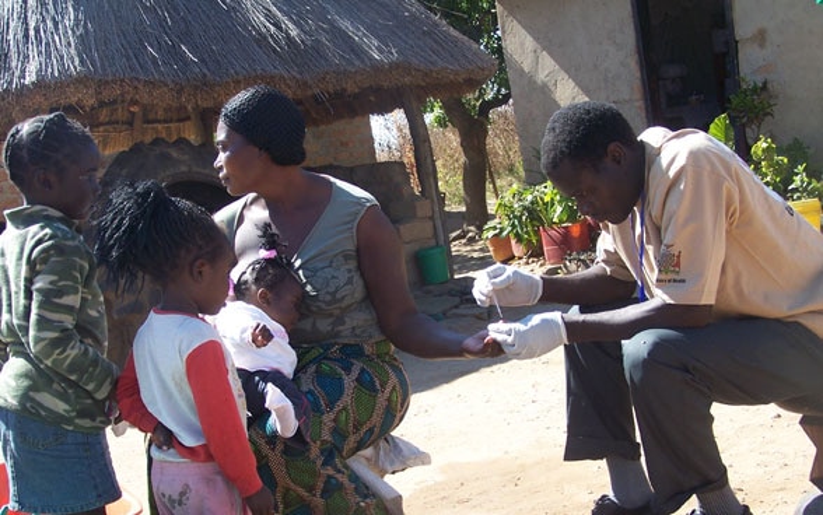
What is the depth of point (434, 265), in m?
8.719
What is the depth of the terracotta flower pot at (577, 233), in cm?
883.6
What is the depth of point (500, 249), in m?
9.953
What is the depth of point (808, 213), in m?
6.992
